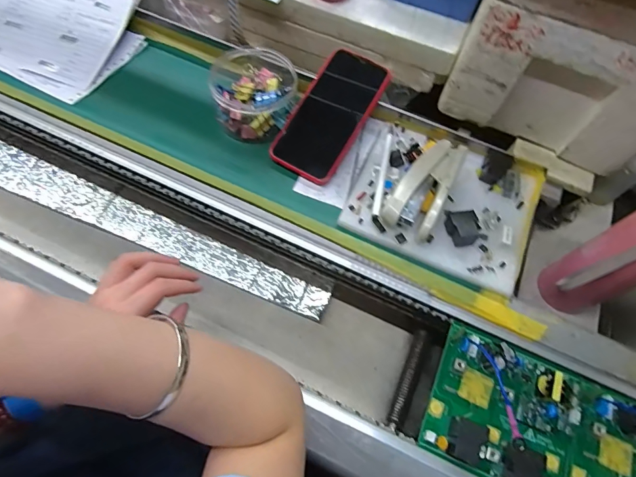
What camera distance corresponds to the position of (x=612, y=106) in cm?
44.7

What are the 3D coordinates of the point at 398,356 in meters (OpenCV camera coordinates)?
(0.097, 0.143, 0.462)

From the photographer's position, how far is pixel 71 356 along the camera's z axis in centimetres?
18.0

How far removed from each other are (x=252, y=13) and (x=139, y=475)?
598mm

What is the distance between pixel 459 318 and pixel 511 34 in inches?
12.67

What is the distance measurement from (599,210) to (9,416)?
74.6 centimetres

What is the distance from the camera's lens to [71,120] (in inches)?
17.54

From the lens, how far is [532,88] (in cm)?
47.5

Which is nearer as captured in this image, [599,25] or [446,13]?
[599,25]

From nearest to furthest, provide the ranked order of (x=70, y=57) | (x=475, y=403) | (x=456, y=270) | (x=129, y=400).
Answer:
1. (x=129, y=400)
2. (x=475, y=403)
3. (x=456, y=270)
4. (x=70, y=57)

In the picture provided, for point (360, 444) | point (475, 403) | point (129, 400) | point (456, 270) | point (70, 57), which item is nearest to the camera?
point (129, 400)

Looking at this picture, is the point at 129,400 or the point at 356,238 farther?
the point at 356,238

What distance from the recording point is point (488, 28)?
17.13 inches

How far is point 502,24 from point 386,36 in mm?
143

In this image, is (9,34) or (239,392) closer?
(239,392)

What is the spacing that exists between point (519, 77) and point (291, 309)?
400 millimetres

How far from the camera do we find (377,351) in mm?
461

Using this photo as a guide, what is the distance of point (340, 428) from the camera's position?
327 millimetres

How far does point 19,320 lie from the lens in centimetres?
16.8

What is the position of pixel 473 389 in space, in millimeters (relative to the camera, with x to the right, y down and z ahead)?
(145, 141, 358)

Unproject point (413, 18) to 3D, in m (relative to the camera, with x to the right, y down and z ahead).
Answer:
(0.127, -0.293, 0.510)

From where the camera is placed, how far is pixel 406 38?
0.49 metres

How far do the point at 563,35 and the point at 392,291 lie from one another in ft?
1.08
